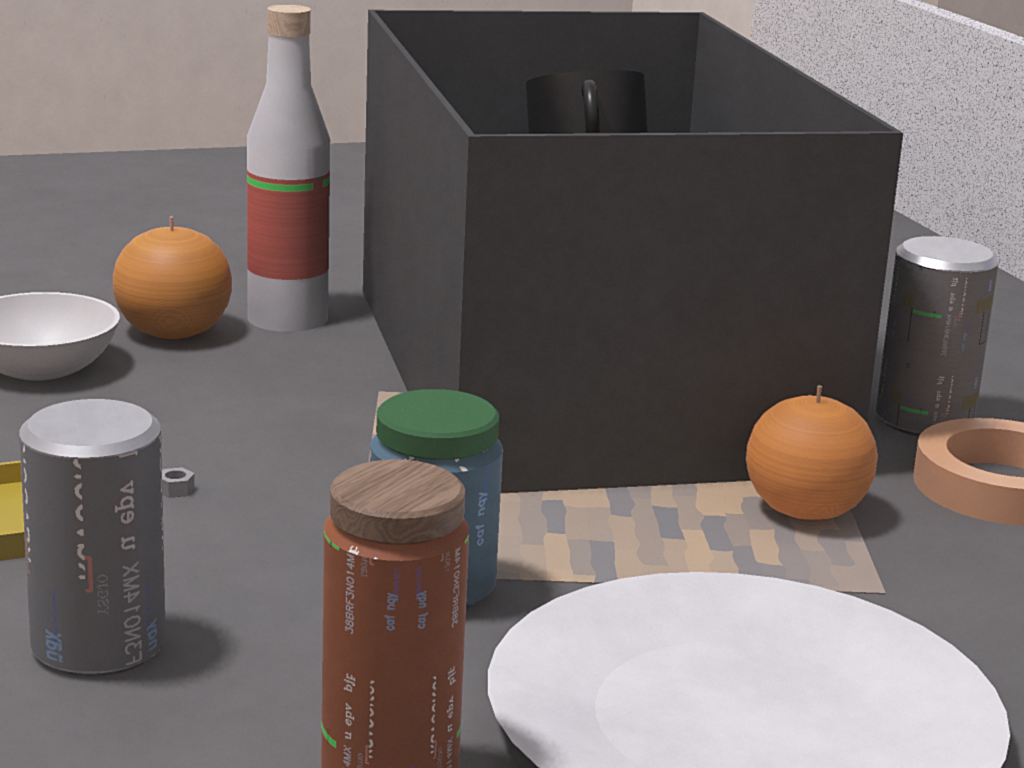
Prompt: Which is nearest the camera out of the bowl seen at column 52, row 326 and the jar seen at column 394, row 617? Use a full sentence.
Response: Looking at the bowl seen at column 52, row 326 and the jar seen at column 394, row 617, what sits nearer the lens is the jar.

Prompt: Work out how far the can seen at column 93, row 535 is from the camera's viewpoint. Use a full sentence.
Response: The depth of the can seen at column 93, row 535 is 88.0cm.

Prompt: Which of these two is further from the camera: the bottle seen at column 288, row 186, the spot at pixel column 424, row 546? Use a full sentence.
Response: Out of the bottle seen at column 288, row 186 and the spot at pixel column 424, row 546, the one further from the camera is the bottle seen at column 288, row 186.

